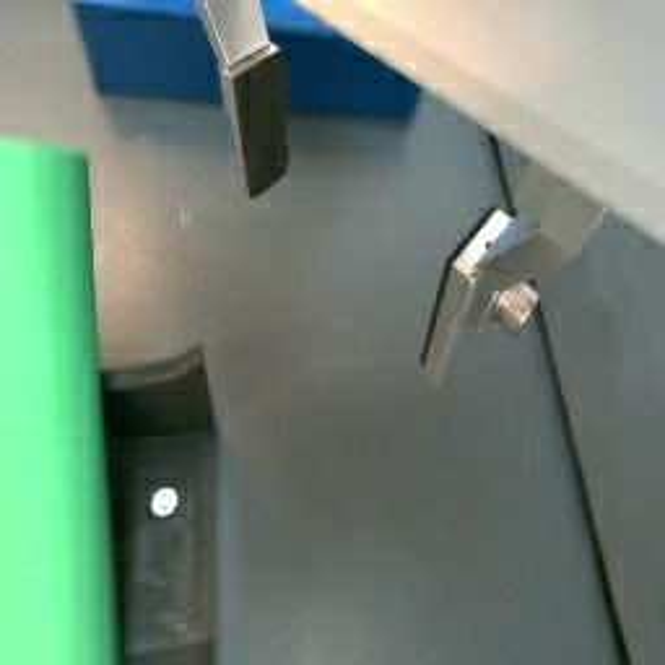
**Question:** Tell me the distance between the camera and the surface at (401,216). I need it in m. Answer in JSON.
**Answer:** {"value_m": 0.283}

**Question:** The surface at (372,177) — depth in m? Answer in JSON.
**Answer:** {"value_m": 0.291}

**Question:** How far away does the surface at (61,362) sit from the point where this was shot in m? Answer in JSON.
**Answer:** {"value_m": 0.128}

**Question:** Camera distance of the surface at (141,136) in m? Answer in JSON.
**Answer:** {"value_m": 0.269}

